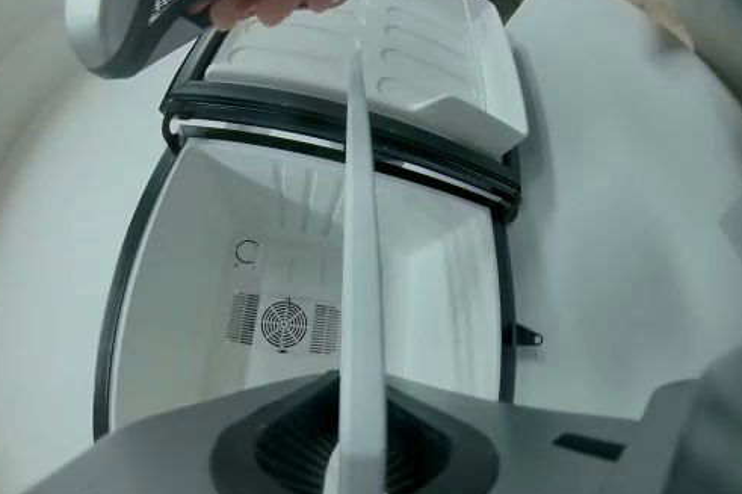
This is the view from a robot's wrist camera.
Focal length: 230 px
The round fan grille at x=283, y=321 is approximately eight centimetres in width.
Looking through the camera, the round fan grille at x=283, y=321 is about thirty-nine centimetres away.
